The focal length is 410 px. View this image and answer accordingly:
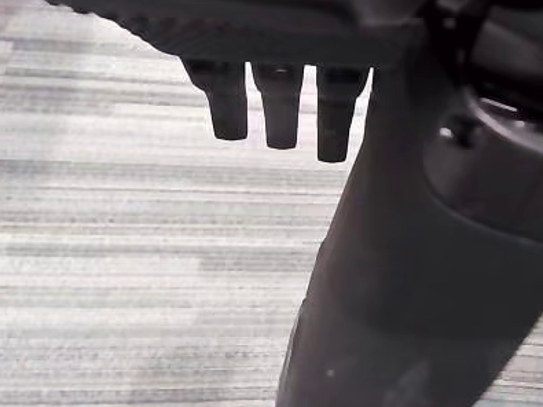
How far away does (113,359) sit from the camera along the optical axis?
579mm

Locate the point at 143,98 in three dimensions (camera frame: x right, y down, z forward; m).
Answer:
(-0.214, -0.182, 0.741)

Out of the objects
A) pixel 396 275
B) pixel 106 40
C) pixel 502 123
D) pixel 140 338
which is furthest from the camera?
pixel 106 40

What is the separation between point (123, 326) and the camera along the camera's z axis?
0.594 metres

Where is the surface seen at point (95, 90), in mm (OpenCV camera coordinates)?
(-292, -194, 746)

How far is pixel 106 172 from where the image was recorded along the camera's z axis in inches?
27.10

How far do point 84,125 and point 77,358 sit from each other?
1.173 feet

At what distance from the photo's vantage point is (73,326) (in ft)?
1.951

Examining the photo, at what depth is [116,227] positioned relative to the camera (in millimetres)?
646

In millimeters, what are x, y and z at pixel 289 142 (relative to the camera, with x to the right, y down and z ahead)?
(7, -23, 154)

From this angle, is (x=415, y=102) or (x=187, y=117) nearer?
(x=415, y=102)

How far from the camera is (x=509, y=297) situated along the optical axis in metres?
0.074

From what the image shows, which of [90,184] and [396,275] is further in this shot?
[90,184]

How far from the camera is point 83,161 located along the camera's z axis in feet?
2.284

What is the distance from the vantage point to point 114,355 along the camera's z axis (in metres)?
0.580

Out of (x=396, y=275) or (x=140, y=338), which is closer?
(x=396, y=275)

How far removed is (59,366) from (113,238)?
17.2 centimetres

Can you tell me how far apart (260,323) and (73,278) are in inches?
10.32

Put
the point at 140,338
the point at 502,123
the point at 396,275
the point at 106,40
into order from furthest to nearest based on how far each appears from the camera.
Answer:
the point at 106,40, the point at 140,338, the point at 396,275, the point at 502,123

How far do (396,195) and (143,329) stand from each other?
0.578 m

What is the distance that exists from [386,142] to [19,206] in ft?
2.288

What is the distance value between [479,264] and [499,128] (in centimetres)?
2.7

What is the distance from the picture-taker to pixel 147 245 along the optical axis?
63.5cm
